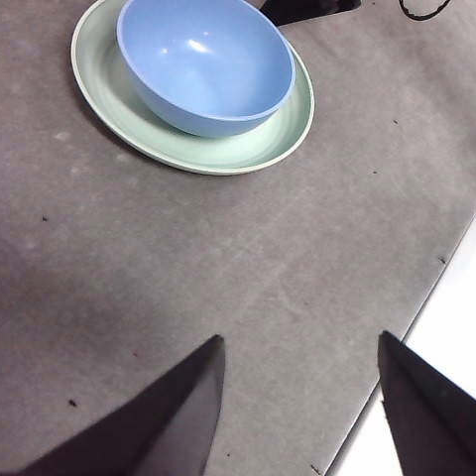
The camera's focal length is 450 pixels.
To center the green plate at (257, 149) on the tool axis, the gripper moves 1.6 in to the left and 0.3 in up.
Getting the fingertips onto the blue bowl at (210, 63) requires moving 3.4 in to the left, 3.0 in up and 13.4 in forward.
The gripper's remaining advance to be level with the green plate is 11.4 in.
